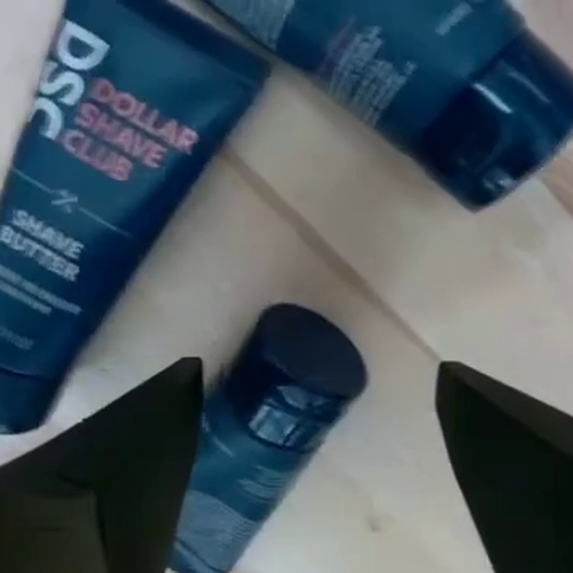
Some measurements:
Left/right offset of the tube at (436, 66) with respect to the end effector? Measure in inches. Return JSON. Positive means right.
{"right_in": 0.6}
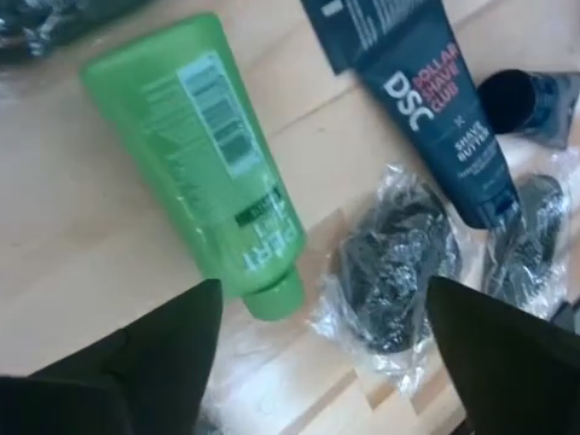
Left/right offset of the green bottle at (163, 85) with respect to the end effector? Measure in inches. Return JSON. Positive means right.
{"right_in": -1.6}
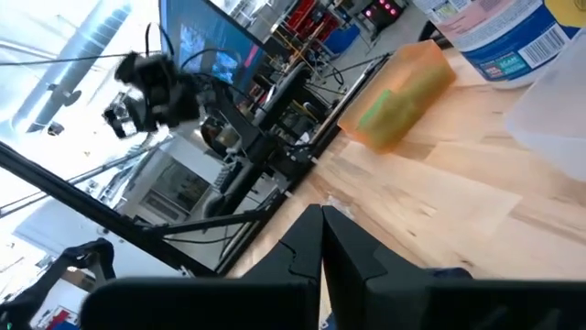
Left/right offset of the orange bin at (416, 76) with respect to the end effector? Measure in inches. Return JSON. Use signs: + is right.
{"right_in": 6.8}
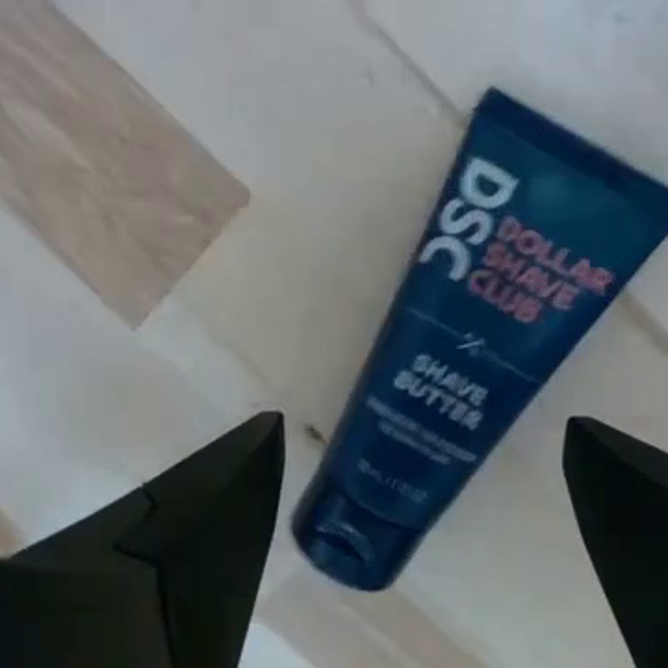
Left/right offset of the dark navy blue small tube at (550, 221) with respect to the end effector? Measure in inches. Return JSON. Positive means right.
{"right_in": 1.0}
